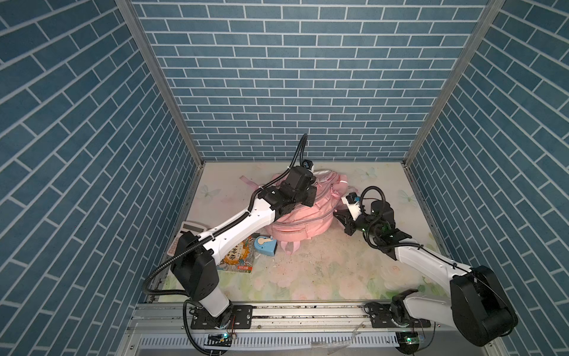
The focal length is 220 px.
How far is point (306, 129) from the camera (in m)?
1.10
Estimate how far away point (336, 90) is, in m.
0.95
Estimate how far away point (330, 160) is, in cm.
127.9
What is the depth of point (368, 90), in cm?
93.8
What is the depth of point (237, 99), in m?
0.98
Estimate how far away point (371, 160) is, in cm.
128.9
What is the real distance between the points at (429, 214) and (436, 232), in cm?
10.0
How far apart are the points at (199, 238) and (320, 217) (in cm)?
44.4
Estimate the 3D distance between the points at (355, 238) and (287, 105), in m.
0.67
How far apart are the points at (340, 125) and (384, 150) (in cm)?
31.9
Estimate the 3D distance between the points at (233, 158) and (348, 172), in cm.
66.2
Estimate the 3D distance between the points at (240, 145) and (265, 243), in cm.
58.5
